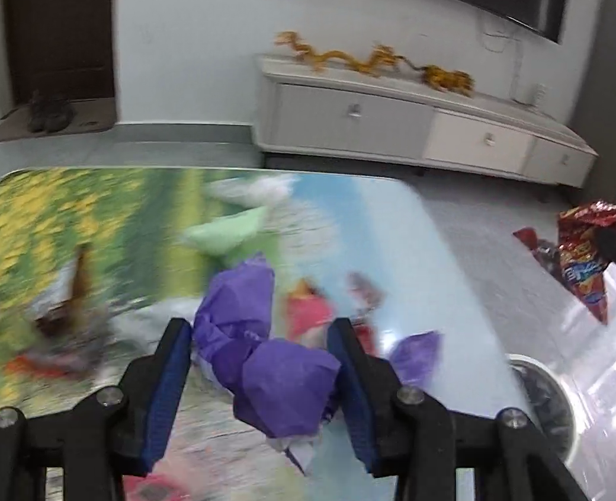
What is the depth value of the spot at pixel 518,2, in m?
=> 1.161 m
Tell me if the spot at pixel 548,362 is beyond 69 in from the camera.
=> nope
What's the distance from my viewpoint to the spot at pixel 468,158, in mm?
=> 1423 mm
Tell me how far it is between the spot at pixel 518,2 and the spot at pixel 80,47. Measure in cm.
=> 231.3 cm
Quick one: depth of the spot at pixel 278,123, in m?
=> 1.193 m
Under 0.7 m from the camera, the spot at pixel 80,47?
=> nope
